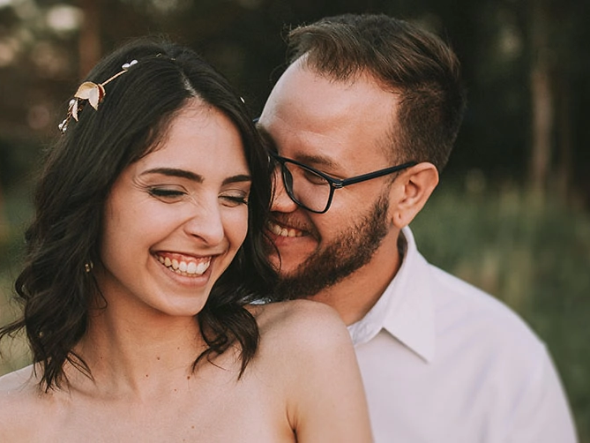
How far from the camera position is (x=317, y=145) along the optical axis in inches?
107

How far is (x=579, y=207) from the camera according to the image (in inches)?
409

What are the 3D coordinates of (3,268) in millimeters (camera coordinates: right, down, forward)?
(-4277, 691, 11458)

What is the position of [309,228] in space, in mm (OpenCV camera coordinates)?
(49, 23, 2767)

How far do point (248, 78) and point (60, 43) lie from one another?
3218 mm

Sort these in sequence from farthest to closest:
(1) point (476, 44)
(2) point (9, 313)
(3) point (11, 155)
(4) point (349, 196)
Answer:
1. (3) point (11, 155)
2. (1) point (476, 44)
3. (2) point (9, 313)
4. (4) point (349, 196)

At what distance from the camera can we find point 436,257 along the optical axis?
6215mm

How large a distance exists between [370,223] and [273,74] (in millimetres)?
988

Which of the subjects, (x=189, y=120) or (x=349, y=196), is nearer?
(x=189, y=120)

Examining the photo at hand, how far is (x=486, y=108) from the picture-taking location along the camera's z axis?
13.4 m

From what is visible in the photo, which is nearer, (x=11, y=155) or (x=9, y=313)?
(x=9, y=313)

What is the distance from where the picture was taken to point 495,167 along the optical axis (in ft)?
46.3

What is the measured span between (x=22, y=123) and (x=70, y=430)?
12246 mm

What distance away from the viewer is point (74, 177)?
2073mm

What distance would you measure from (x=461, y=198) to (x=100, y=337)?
6.44m

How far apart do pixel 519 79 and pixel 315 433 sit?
11.0m

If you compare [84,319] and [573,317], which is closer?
[84,319]

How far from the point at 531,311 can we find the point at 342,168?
368 centimetres

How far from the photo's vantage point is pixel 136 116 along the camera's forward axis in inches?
79.5

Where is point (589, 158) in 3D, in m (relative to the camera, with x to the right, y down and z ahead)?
(5.11, -1.09, 13.92)

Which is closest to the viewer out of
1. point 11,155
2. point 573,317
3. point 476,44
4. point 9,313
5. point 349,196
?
point 349,196

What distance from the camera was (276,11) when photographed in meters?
13.7

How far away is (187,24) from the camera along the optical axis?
43.1ft
